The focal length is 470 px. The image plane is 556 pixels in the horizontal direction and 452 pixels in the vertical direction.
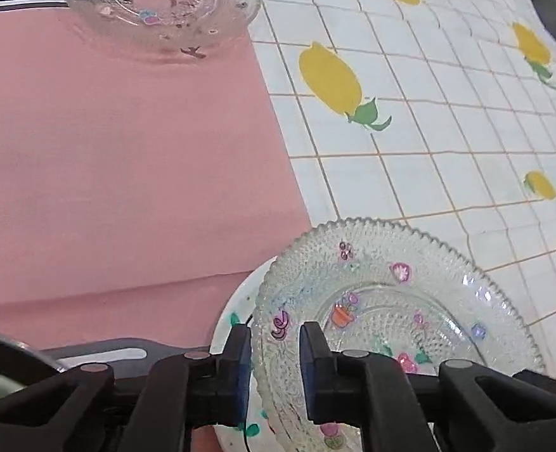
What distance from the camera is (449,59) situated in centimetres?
39.9

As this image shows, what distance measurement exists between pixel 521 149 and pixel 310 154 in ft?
0.744

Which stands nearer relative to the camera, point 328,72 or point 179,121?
point 179,121

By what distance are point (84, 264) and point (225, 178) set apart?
0.090 metres

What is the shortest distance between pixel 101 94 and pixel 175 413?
22.0cm

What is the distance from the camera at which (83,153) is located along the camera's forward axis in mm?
231

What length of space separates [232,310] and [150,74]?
0.150 metres

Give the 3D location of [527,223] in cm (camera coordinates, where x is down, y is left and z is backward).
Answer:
(-0.2, -20.2, -34.7)

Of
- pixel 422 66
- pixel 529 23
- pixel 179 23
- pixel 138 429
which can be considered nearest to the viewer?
pixel 138 429

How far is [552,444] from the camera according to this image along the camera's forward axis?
61mm

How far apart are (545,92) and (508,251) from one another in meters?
0.252

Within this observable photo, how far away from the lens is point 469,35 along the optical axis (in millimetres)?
436

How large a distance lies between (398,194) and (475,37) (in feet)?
0.855

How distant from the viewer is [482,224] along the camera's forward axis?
32.3 cm

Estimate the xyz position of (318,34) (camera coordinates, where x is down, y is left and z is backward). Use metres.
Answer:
(-0.146, -0.031, -0.340)

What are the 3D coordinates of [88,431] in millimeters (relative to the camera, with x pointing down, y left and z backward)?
(37, 34, -74)

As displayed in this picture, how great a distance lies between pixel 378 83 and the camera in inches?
13.45

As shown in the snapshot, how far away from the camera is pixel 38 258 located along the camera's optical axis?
20.2 centimetres

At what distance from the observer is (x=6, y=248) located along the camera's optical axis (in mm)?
197

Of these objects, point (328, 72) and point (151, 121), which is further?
point (328, 72)

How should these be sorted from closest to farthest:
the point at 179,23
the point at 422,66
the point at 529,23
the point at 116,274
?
the point at 116,274, the point at 179,23, the point at 422,66, the point at 529,23

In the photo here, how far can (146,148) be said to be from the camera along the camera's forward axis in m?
0.246
